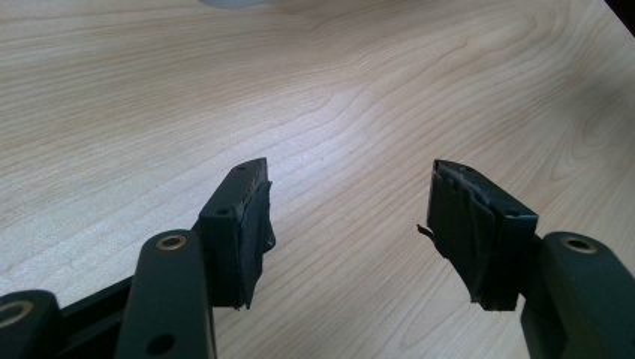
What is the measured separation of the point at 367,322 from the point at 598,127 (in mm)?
311

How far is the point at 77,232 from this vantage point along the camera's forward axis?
12.3cm

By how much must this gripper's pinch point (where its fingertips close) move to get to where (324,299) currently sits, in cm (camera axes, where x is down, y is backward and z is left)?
(5.4, -3.8, 0.7)

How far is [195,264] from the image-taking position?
0.199 ft

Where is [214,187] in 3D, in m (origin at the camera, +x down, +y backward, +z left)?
(0.004, -0.149, 0.047)

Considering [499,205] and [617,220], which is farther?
[617,220]

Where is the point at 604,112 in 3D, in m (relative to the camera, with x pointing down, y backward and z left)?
(-0.067, -0.323, -0.287)

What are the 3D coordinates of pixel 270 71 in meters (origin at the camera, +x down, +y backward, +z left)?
(-0.062, -0.185, 0.027)

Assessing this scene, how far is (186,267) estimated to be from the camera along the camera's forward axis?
0.060 m

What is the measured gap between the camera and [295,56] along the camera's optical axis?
0.196 meters

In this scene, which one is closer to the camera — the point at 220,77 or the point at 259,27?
the point at 220,77

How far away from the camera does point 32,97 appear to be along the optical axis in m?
0.134

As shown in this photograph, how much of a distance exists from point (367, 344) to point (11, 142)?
0.171 m

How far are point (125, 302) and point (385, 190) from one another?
0.146 metres

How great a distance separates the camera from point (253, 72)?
0.180 m

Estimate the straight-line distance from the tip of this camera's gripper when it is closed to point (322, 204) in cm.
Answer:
5.7

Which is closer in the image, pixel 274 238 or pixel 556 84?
pixel 274 238

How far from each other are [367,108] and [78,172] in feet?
0.501

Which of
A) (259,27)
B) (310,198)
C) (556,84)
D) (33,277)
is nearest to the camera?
(33,277)

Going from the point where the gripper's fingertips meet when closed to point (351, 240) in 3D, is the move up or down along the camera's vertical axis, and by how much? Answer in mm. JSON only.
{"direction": "down", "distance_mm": 29}

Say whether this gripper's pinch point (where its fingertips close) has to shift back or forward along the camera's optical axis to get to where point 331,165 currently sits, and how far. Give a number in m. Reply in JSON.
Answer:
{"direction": "forward", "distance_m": 0.066}

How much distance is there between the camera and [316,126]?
0.602ft

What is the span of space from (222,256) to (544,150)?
28.1 centimetres

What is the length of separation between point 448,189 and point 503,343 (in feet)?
0.461

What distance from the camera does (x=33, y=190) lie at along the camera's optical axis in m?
0.123

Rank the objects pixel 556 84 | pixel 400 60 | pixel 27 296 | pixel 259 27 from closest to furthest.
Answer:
1. pixel 27 296
2. pixel 259 27
3. pixel 400 60
4. pixel 556 84

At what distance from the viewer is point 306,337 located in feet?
0.463
